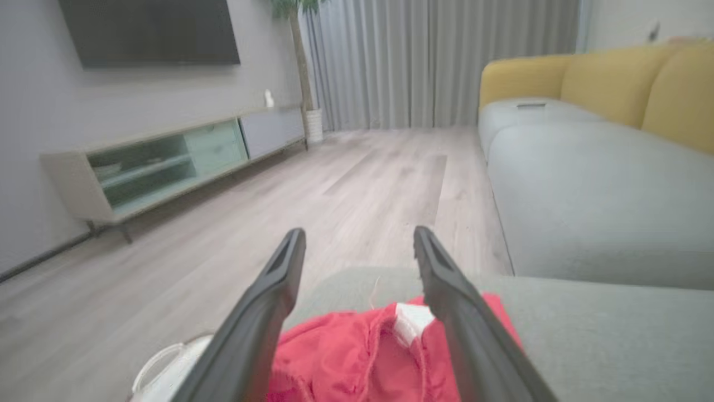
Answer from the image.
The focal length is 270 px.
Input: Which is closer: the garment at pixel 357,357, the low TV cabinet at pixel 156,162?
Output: garment
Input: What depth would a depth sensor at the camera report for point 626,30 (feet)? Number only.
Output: 5.9
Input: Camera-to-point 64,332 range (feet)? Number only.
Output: 2.9
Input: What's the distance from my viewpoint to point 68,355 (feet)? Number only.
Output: 2.6
